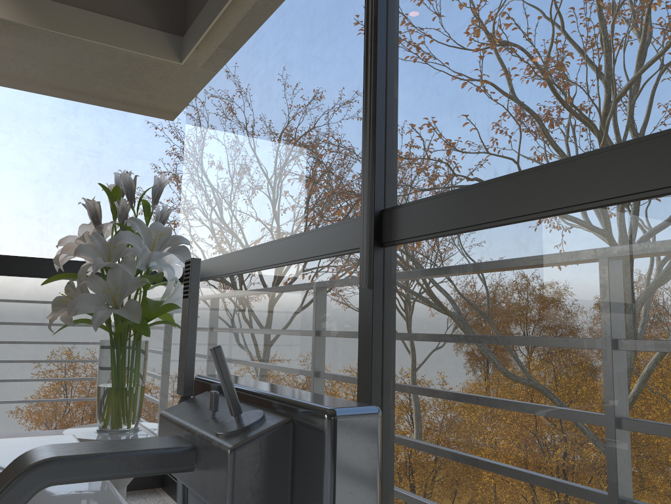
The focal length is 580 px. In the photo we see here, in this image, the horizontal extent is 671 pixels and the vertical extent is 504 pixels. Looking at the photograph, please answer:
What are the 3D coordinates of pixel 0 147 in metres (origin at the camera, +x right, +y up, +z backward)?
(-2.83, 0.83, -4.92)

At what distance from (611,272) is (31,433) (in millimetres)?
7200

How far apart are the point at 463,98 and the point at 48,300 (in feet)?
12.4

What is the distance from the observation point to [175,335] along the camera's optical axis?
4827 mm

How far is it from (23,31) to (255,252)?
7.47 m

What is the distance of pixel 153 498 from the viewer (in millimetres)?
2672

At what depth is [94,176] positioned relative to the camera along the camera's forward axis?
5.34 meters

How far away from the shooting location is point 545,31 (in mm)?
2683

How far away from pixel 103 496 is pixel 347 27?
3137mm

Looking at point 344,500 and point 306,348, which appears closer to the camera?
point 344,500

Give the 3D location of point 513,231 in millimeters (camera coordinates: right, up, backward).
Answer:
(820, 65, -2678)

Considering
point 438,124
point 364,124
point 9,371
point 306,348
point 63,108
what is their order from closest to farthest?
point 364,124
point 438,124
point 306,348
point 9,371
point 63,108

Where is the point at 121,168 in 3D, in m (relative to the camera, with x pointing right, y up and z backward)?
(-2.01, 0.73, -5.47)

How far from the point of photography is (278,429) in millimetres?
562

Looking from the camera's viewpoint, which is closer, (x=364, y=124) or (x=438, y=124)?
(x=364, y=124)

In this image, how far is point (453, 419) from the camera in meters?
47.0

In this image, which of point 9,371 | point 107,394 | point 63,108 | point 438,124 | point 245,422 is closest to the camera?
point 245,422

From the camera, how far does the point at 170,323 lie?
177 cm

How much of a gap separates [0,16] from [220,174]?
6.54 feet

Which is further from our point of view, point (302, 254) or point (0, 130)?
point (0, 130)

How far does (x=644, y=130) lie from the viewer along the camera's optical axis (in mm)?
13026

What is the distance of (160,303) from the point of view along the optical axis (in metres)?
1.62

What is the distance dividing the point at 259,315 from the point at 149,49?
1716mm
